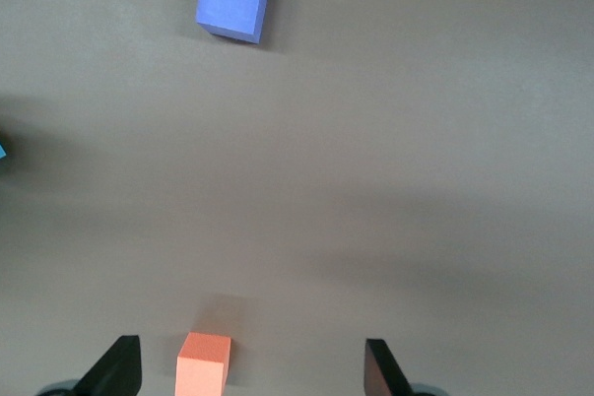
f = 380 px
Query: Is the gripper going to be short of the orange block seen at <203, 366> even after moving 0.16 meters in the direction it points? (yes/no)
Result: yes
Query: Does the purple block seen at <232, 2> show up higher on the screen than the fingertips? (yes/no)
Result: yes
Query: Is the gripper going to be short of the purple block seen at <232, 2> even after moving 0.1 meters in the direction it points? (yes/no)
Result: yes
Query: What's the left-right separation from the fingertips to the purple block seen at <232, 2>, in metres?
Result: left 0.035 meters
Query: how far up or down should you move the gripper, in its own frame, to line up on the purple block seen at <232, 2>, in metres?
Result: up 0.235 meters
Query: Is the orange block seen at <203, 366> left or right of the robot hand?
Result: left
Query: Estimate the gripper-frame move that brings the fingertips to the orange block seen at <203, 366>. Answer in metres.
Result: left 0.086 meters, down 0.183 meters and forward 0.305 meters
